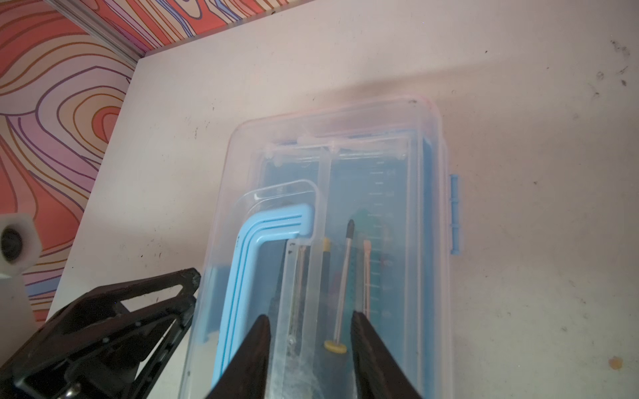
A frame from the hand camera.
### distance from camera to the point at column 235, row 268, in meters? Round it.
Estimated at 0.13 m.

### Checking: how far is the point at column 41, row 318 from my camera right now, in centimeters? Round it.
Around 49 cm.

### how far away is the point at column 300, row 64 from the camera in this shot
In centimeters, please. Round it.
It's 33 cm away.

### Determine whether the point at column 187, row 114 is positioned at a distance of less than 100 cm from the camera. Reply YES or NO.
YES

